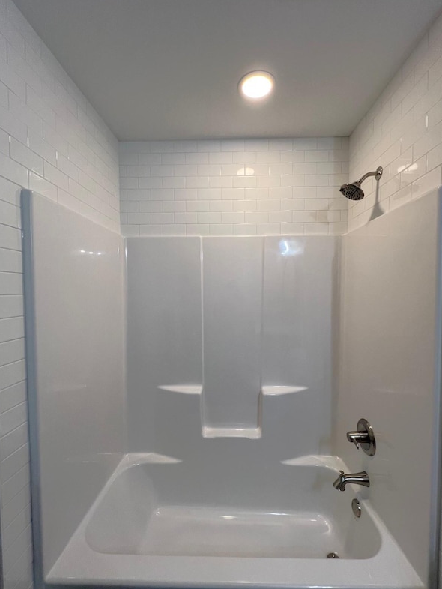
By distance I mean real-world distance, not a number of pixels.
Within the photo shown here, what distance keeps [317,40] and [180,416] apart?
1909mm

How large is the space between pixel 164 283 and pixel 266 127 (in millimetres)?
1078

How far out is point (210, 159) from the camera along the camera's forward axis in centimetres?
186

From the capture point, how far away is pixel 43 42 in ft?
3.65

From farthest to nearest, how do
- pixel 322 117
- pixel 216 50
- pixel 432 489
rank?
1. pixel 322 117
2. pixel 216 50
3. pixel 432 489

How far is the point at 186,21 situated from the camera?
1.02 m

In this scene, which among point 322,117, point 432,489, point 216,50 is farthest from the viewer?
point 322,117

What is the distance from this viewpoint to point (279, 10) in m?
0.97

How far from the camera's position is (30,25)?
104 centimetres

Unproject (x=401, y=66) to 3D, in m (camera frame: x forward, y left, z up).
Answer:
(1.22, -0.74, 0.93)

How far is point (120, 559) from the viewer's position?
1.09m

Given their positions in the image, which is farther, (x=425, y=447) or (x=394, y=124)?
(x=394, y=124)

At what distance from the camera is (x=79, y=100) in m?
1.38

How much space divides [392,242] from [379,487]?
105cm

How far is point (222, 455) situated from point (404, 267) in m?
1.43

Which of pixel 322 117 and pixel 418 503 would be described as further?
pixel 322 117

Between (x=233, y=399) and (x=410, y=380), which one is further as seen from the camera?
(x=233, y=399)

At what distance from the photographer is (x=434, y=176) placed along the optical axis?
1.02 meters

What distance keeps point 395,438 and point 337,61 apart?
1.51m

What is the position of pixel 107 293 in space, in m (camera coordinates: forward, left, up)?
(1.58, 0.60, 0.00)

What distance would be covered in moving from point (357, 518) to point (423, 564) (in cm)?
44

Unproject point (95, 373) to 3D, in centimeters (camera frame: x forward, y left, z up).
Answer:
(141, 60, -38)

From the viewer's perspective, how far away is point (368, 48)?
1.13 meters
